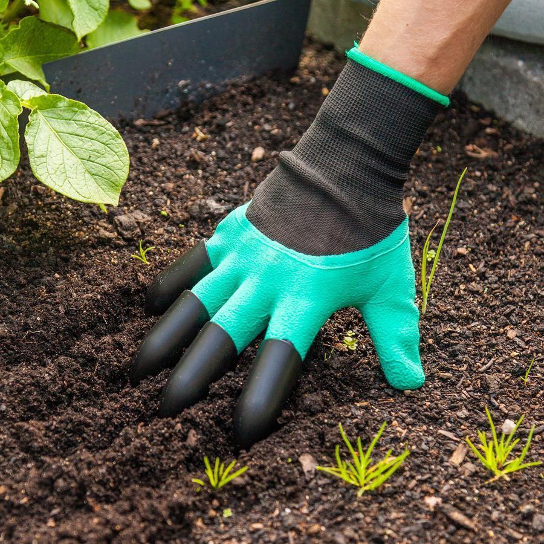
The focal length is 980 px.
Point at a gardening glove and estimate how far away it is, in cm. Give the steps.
Pixel: (303, 256)
Edge pixels: (176, 413), (427, 87)
Apparent size = √((427 − 176)² + (413 − 87)²) = 411 px
Actual size ≈ 25.1 cm
Distance from the camera = focal length × actual size / apparent size = 980 × 25.1 / 411 = 59.8 cm
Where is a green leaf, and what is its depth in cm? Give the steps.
Pixel: (75, 150)
Edge pixels: (29, 100), (118, 202)
Apparent size = √((118 − 29)² + (202 − 100)²) = 135 px
Actual size ≈ 8.7 cm
Distance from the camera = focal length × actual size / apparent size = 980 × 8.7 / 135 = 63.2 cm
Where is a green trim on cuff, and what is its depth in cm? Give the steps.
Pixel: (396, 76)
Edge pixels: (347, 51), (448, 103)
Apparent size = √((448 − 347)² + (103 − 51)²) = 114 px
Actual size ≈ 6.9 cm
Distance from the camera = focal length × actual size / apparent size = 980 × 6.9 / 114 = 59.3 cm
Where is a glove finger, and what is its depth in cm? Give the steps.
Pixel: (275, 369)
Edge pixels: (240, 446), (307, 301)
Apparent size = √((307 − 240)² + (446 − 301)²) = 160 px
Actual size ≈ 9.2 cm
Distance from the camera = focal length × actual size / apparent size = 980 × 9.2 / 160 = 56.4 cm
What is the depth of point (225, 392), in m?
0.577
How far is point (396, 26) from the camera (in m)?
0.586
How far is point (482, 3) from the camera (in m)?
0.577
